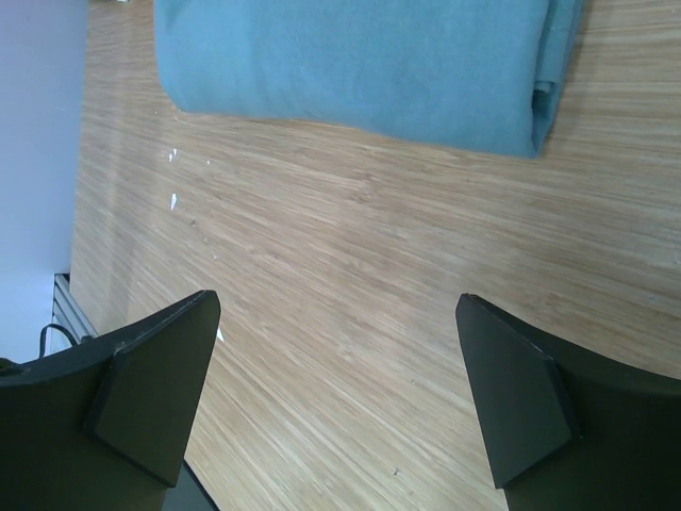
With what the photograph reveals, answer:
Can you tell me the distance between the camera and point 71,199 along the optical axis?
0.691 meters

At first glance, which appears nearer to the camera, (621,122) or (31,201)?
(621,122)

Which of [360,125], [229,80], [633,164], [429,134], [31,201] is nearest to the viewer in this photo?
[633,164]

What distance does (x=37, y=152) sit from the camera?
639 mm

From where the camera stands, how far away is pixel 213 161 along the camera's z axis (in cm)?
33.1

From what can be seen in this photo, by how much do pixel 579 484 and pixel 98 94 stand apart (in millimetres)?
644

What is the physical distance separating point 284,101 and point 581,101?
0.138 metres

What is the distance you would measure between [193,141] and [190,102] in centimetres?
8.7

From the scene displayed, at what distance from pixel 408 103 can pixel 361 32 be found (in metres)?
0.038

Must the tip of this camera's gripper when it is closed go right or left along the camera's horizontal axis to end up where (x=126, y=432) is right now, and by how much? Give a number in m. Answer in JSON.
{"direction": "left", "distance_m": 0.044}

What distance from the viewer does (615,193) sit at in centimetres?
14.0

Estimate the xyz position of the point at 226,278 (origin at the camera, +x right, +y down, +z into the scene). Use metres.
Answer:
(-0.089, 0.018, 0.320)

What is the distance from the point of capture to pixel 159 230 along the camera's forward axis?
40.7 cm

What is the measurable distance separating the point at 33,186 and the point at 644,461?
0.808m

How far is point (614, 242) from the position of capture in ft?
0.462

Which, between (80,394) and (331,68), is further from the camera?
(331,68)

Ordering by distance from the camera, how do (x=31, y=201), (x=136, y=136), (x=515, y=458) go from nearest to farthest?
(x=515, y=458)
(x=136, y=136)
(x=31, y=201)

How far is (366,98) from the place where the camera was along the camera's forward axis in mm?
185

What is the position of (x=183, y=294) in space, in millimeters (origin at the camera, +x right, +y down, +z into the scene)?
(-141, 35, 371)

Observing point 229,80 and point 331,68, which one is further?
point 229,80

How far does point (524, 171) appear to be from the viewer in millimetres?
162

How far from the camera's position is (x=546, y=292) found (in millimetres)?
156

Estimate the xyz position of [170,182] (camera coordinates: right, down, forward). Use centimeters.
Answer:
(-16.0, -6.8, 38.8)

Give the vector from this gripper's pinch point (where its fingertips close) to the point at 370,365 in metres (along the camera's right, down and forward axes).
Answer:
(0.018, 0.040, 0.069)

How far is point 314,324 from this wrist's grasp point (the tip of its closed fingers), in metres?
0.103

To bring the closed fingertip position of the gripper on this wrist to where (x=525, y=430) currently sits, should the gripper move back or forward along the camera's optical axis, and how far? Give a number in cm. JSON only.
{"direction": "back", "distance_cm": 5.4}

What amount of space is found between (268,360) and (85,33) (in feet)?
2.111
